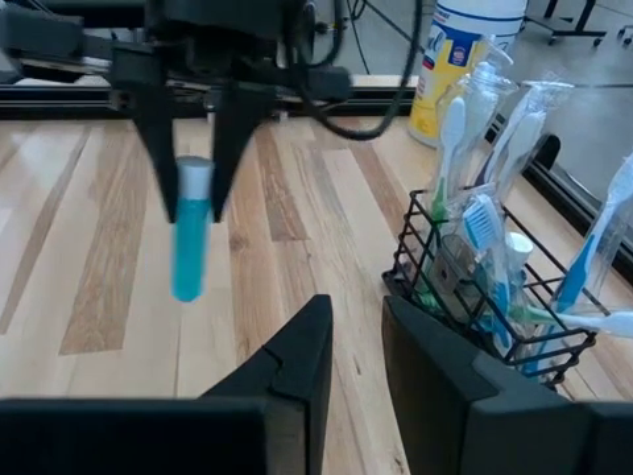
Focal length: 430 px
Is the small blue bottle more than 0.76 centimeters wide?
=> yes
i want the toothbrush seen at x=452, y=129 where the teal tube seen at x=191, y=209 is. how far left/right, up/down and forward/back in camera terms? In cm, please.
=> left by 16.0 centimeters, down by 5.2 centimeters, back by 2.4 centimeters
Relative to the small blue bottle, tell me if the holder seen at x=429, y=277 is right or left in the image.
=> right
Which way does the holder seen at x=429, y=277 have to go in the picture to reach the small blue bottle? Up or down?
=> up
